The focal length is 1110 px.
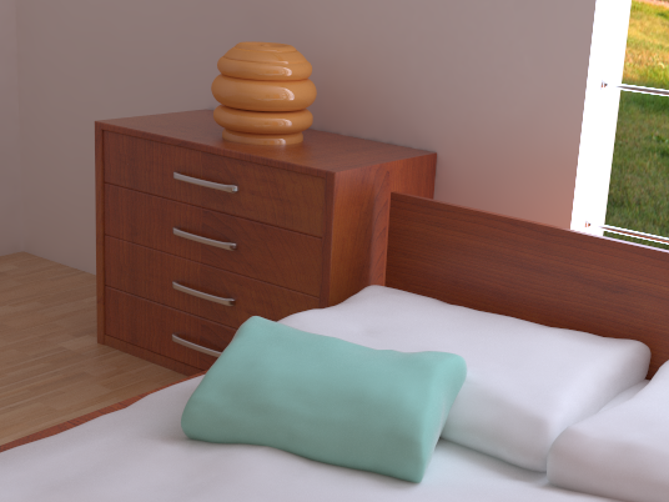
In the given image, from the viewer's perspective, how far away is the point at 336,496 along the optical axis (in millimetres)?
1643

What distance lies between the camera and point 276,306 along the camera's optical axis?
2.67 metres

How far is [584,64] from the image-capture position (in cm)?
249

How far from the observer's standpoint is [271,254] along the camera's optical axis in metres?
2.65

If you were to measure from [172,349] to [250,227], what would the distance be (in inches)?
18.2

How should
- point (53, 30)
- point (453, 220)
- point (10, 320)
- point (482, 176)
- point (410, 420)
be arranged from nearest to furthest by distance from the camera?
1. point (410, 420)
2. point (453, 220)
3. point (482, 176)
4. point (10, 320)
5. point (53, 30)

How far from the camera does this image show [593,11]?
2458 millimetres

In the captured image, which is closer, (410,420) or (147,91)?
(410,420)

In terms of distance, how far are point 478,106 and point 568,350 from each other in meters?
0.80

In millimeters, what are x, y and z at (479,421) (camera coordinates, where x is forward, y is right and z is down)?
(1865, 247, 289)

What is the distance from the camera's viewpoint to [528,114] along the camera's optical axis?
8.55 feet

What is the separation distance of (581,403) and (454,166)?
966mm

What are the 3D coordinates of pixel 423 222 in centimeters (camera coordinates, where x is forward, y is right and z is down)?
(254, 21, -6)

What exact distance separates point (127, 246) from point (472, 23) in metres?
1.08

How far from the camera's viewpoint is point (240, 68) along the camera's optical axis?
271 cm

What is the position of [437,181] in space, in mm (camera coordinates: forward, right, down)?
(2804, 262, -176)

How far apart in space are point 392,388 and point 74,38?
86.7 inches

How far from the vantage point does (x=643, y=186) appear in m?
4.50

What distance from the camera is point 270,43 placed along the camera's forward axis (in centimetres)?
284

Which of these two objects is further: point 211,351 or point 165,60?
point 165,60

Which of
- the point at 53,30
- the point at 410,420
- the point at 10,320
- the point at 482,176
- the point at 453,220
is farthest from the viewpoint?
the point at 53,30

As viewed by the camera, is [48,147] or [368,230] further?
[48,147]

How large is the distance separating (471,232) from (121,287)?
1.05 meters
